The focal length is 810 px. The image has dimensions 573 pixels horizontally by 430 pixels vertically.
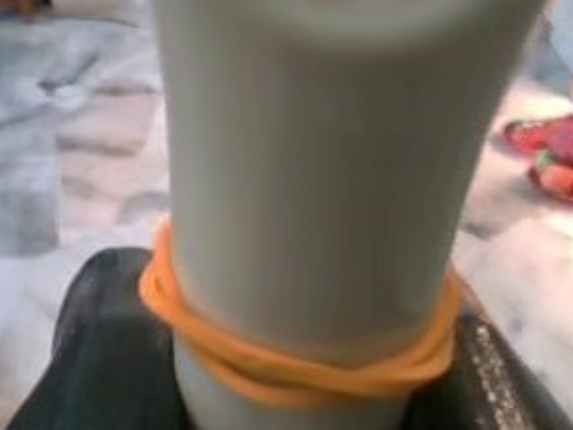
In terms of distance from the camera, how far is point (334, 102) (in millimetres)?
78

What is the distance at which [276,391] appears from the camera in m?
0.062

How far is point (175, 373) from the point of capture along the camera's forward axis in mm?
68

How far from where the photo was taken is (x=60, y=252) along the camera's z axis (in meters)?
1.437

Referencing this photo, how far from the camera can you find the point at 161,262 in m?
0.068

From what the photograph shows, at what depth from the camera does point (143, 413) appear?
0.065 m

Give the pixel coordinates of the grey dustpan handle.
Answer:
(336, 153)

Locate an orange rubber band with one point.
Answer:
[316, 375]
